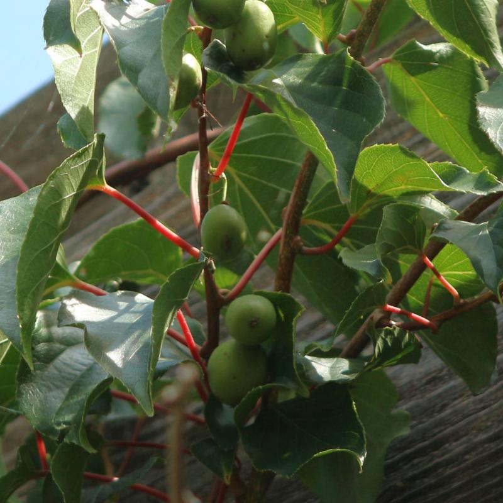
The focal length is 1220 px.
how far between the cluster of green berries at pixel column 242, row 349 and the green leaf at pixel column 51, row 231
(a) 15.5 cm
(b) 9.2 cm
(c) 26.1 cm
(b) 9.2 cm
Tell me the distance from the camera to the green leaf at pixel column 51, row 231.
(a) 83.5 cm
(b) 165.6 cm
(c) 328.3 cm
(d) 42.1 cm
(d) 42.1 cm
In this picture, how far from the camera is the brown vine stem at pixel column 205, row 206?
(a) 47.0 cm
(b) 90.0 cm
(a) 47.0 cm
